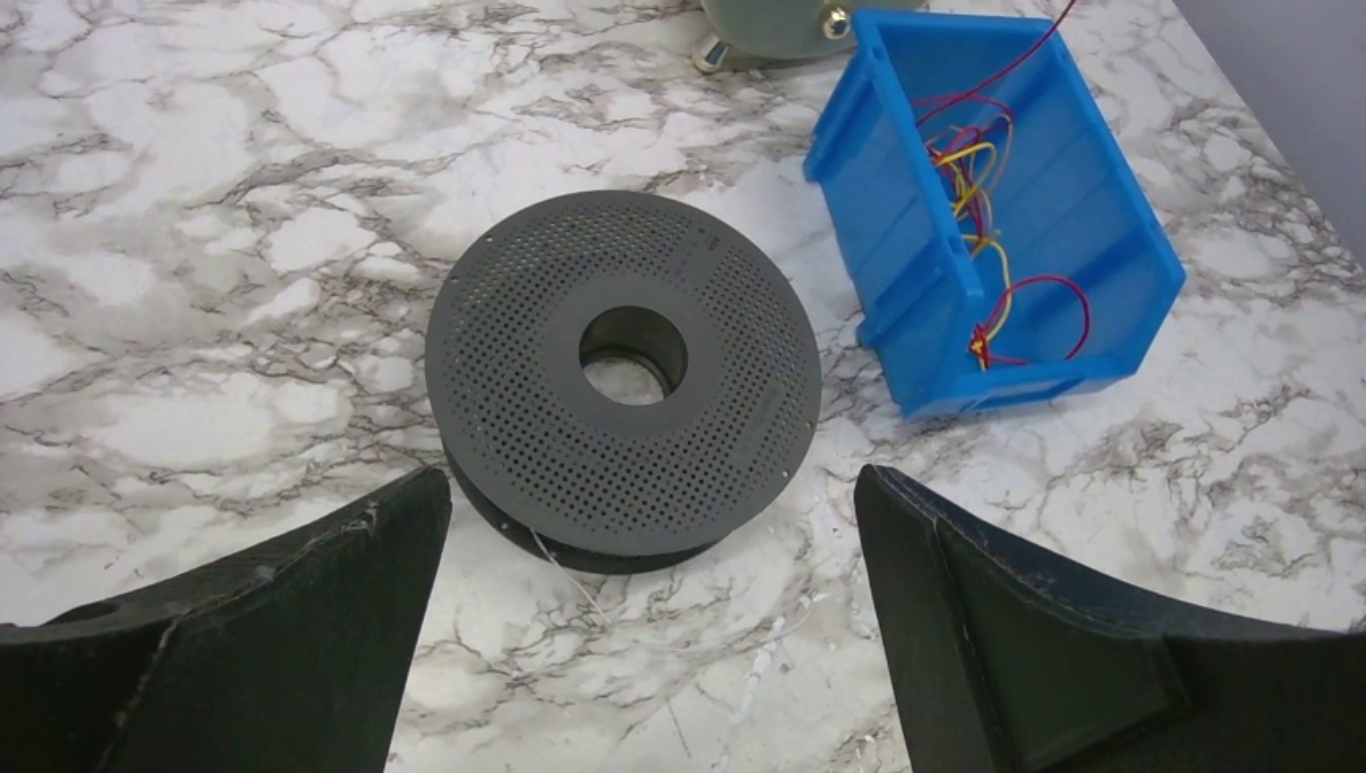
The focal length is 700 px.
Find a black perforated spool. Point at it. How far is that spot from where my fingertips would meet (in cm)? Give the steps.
Where the fingertips would meet: at (655, 483), depth ≈ 14.9 cm
Black perforated spool: at (609, 274), depth ≈ 36.4 cm
Forward = object depth − fingertip depth = 36.4 − 14.9 = 21.5 cm
Right of the fingertips ≈ -3.4 cm
Down from the fingertips ≈ -8.2 cm
Straight-line distance = √(forward² + right² + down²) = √(21.5² + (-3.4)² + (-8.2)²) = 23.3 cm
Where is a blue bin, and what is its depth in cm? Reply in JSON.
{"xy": [1078, 226], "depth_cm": 44.8}
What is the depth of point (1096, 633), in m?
0.065
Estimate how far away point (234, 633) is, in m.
0.076
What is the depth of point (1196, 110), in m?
0.655
